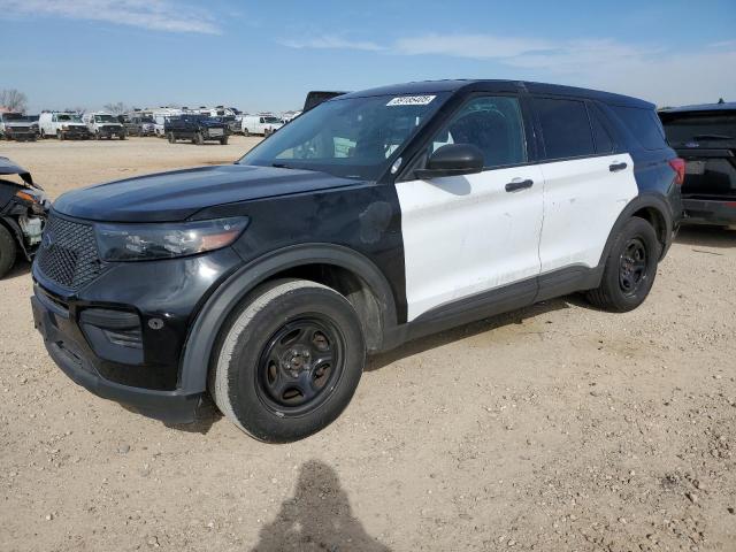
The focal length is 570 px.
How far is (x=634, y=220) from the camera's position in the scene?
182 inches

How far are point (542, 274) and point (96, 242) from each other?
2.78 m

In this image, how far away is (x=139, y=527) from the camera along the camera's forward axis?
240 cm

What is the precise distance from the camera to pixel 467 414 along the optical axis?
329 centimetres

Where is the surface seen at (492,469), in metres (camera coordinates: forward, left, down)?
(2.78, -0.61, 0.94)

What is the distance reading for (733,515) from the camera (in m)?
2.44

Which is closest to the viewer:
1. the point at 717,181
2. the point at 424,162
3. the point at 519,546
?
the point at 519,546

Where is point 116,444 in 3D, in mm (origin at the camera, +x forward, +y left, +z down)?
(2977, 1309, 877)

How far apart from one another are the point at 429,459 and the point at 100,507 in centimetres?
153

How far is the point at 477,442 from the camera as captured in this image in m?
3.02

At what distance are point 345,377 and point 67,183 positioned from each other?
42.1ft

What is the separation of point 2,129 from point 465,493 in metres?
42.7

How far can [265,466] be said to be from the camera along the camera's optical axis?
2.80 meters

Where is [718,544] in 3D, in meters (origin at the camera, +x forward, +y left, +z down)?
(2.28, -1.40, 1.07)

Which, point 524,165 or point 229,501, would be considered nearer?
point 229,501

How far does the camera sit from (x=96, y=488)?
8.69 ft

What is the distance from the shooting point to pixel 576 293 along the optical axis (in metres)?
5.31

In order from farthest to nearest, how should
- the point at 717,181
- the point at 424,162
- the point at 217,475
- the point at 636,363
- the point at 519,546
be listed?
the point at 717,181, the point at 636,363, the point at 424,162, the point at 217,475, the point at 519,546

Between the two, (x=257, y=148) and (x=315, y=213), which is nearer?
(x=315, y=213)

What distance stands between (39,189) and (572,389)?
607 cm

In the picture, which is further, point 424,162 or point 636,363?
point 636,363

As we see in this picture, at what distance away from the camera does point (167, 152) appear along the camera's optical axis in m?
27.0

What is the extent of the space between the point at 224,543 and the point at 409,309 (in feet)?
5.00
